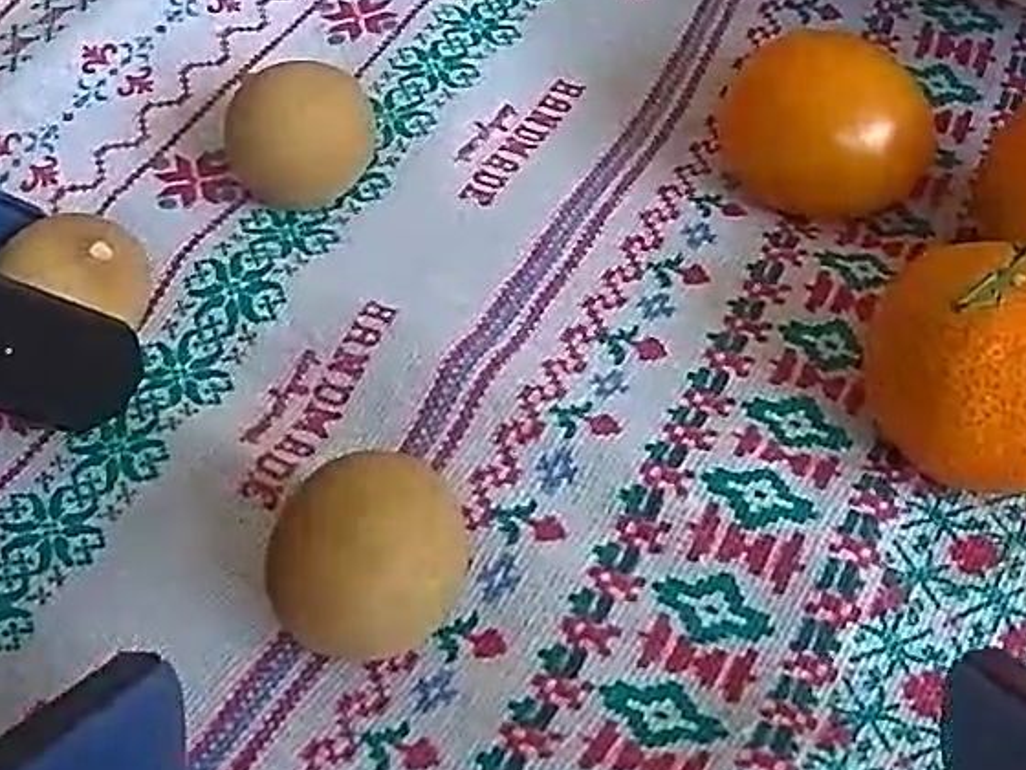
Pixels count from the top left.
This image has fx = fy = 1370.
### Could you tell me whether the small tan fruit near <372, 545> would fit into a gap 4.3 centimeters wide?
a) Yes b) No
a) Yes

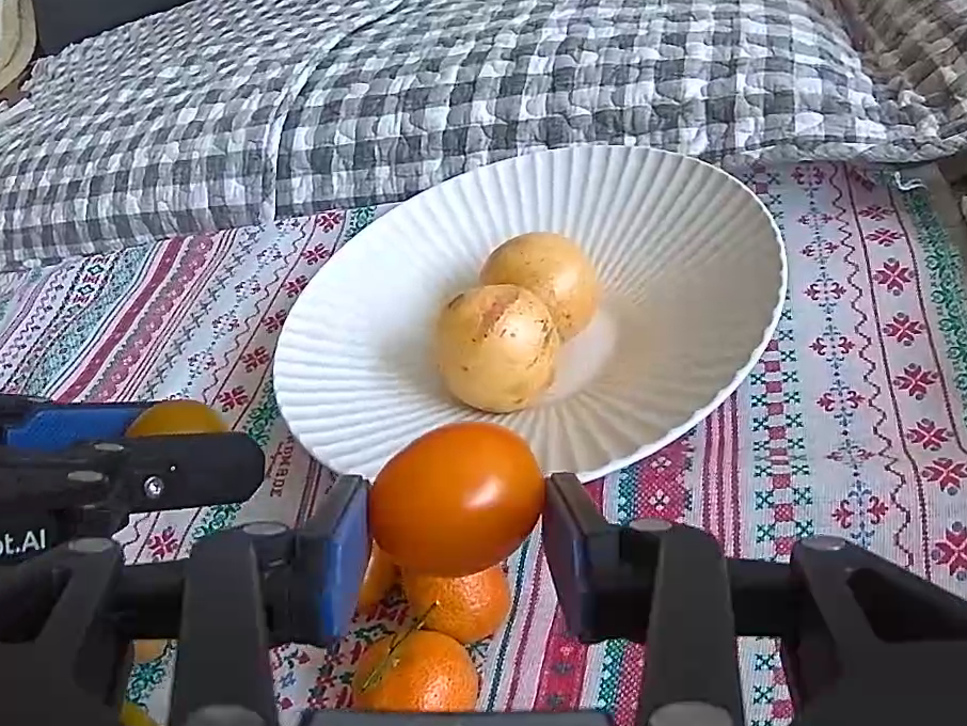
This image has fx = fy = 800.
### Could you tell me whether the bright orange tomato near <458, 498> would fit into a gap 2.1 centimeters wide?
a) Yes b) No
b) No

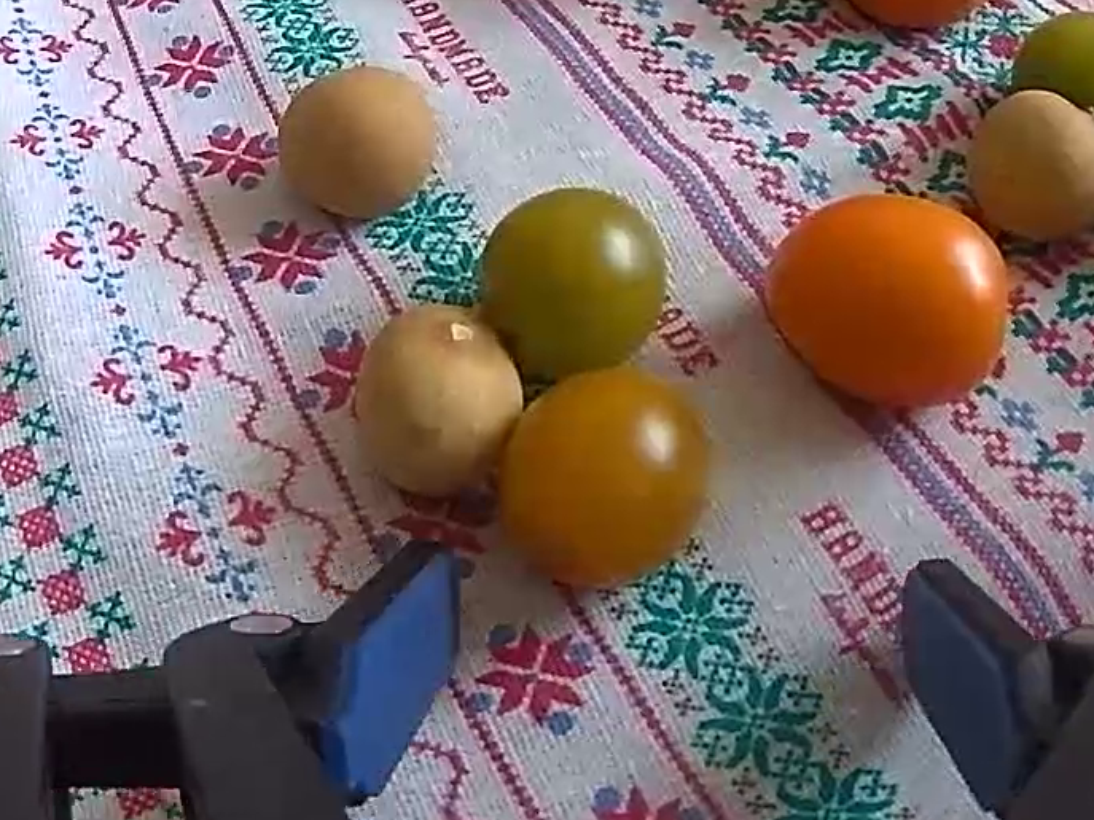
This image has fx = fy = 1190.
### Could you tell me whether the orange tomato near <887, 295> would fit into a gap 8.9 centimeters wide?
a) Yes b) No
a) Yes

